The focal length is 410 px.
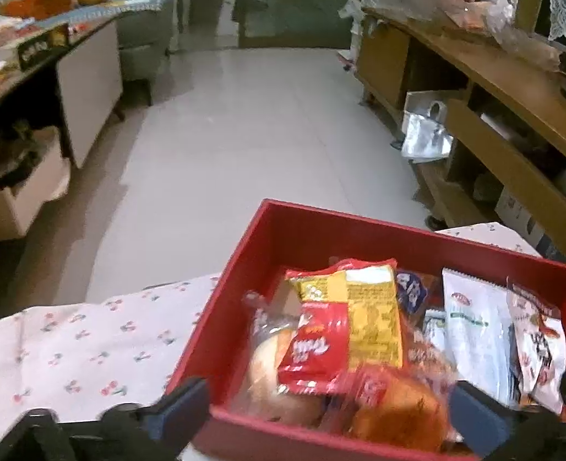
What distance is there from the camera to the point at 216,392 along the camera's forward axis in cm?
25.4

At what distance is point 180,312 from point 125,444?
260mm

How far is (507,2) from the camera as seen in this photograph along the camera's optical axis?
0.772m

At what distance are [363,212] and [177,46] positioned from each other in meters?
2.108

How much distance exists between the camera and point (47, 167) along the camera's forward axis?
75.2 cm

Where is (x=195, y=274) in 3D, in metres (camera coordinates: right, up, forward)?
(-0.176, -0.083, 0.800)

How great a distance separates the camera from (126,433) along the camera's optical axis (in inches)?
3.17

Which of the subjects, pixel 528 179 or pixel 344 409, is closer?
pixel 344 409

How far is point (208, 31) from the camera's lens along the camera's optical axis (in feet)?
9.201

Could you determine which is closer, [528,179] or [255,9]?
[528,179]

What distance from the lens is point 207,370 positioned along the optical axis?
0.241 meters

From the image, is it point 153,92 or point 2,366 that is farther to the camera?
point 153,92

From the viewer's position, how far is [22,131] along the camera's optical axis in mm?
739

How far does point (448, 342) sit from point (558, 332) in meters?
0.089

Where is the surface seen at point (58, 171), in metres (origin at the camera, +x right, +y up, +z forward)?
(-0.501, 0.146, 0.811)

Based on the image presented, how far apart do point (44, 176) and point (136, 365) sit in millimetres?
636

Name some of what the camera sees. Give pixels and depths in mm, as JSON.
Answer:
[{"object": "cherry-print cloth", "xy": [75, 343], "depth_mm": 295}, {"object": "shallow red rectangular box", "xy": [399, 232], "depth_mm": 318}]

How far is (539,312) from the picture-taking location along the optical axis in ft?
0.845
